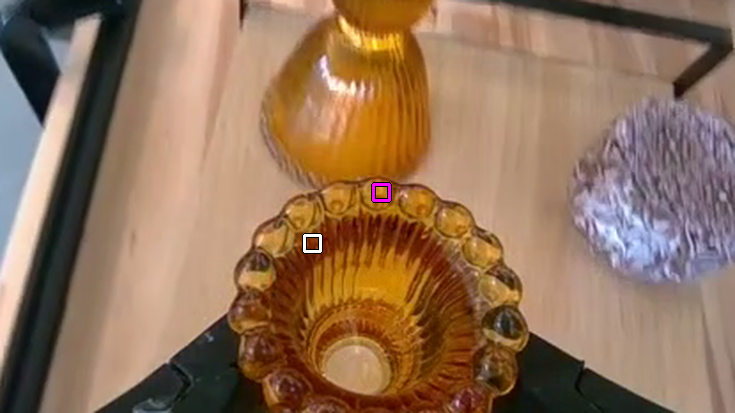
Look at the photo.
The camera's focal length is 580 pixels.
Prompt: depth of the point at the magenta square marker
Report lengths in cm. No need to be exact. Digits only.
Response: 9

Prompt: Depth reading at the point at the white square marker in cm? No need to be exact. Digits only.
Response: 9

